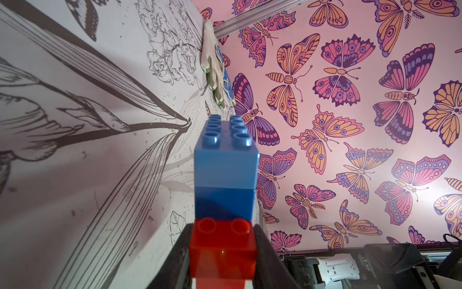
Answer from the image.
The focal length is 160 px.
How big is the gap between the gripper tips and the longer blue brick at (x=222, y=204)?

0.8 inches.

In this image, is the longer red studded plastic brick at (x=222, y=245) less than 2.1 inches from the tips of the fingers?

Yes.

